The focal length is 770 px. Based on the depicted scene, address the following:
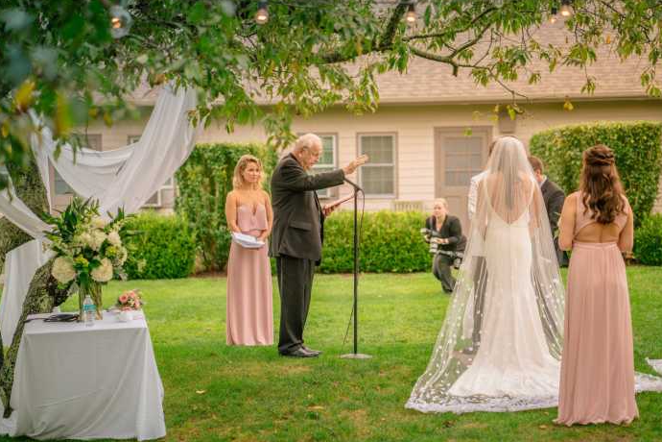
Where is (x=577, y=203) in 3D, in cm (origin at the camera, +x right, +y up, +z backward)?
(182, 13, -570)

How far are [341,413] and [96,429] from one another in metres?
1.89

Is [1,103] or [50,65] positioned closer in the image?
[50,65]

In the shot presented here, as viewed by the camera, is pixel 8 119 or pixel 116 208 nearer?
pixel 8 119

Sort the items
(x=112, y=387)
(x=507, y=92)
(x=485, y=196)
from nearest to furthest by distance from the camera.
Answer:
(x=112, y=387)
(x=485, y=196)
(x=507, y=92)

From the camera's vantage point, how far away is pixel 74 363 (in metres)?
5.51

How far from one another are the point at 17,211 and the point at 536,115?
1496 cm

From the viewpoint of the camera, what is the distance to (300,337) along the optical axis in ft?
27.4

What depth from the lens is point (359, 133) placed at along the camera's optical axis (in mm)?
19079

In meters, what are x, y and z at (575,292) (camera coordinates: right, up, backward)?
(1.81, -0.53, -5.72)

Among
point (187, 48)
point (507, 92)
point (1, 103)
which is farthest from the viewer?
point (507, 92)

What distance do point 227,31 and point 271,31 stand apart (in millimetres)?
1333

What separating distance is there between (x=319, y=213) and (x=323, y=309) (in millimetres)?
3617

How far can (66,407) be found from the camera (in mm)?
5533

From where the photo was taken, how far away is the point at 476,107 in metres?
18.9

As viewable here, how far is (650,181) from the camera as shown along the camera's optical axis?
51.7ft

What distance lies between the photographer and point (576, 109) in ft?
60.7

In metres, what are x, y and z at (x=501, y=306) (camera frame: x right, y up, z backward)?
(1.54, -0.77, -6.96)

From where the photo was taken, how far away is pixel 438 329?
993 centimetres

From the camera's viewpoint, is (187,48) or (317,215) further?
(317,215)

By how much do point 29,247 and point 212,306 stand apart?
4654 millimetres

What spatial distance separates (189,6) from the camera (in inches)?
161

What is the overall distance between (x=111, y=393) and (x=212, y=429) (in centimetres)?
84
